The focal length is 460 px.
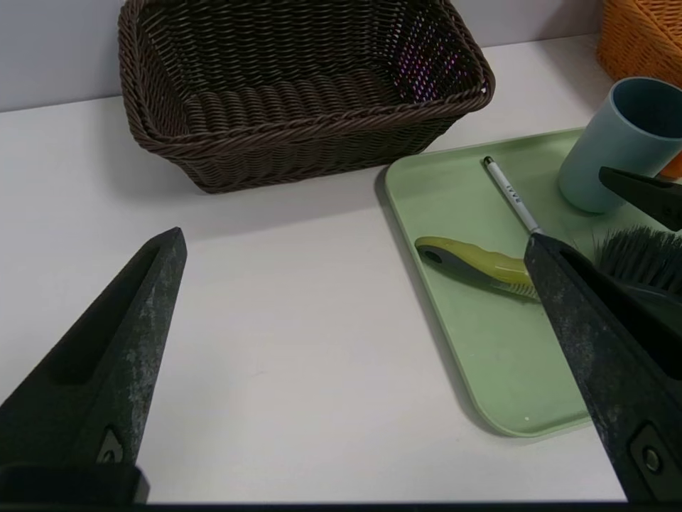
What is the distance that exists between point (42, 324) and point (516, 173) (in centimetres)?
44.8

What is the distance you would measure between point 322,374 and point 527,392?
0.15m

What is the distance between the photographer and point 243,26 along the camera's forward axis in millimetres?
447

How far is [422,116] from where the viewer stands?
14.28 inches

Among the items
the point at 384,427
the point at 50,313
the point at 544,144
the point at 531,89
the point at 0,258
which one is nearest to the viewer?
the point at 384,427

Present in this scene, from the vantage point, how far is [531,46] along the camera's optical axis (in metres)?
0.59

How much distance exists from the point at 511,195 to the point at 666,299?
15.0 cm

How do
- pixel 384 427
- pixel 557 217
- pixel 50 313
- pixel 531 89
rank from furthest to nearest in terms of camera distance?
pixel 531 89
pixel 557 217
pixel 50 313
pixel 384 427

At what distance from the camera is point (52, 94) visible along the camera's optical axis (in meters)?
0.47

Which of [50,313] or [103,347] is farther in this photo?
[50,313]

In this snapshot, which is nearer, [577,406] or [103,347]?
[103,347]

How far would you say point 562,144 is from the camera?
49.1cm

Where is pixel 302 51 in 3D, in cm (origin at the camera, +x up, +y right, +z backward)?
(21.7, -4.1, -48.4)

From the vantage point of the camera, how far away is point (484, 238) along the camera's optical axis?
16.51 inches

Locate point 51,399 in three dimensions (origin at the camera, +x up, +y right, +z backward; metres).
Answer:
(-0.021, -0.043, -0.066)

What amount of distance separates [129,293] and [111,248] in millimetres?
341

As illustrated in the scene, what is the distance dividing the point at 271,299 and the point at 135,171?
196 mm

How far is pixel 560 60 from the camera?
1.886 ft

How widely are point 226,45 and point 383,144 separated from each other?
0.20m

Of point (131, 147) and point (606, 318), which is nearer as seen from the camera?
point (606, 318)

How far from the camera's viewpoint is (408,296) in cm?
38.4

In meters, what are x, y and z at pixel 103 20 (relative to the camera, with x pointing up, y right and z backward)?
(0.223, -0.226, -0.423)

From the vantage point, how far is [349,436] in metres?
0.32
